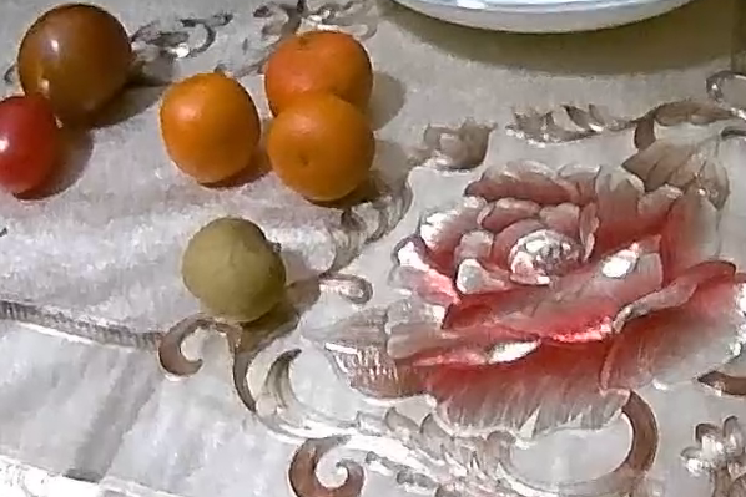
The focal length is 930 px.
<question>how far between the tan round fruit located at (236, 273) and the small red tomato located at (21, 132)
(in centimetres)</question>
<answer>approx. 10.8 centimetres</answer>
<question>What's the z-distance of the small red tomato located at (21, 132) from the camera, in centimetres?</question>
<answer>approx. 26.9 centimetres</answer>
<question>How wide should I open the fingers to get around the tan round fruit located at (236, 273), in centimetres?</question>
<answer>approx. 2.4 centimetres</answer>
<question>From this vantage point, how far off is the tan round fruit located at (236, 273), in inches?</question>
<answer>approx. 9.2 inches</answer>
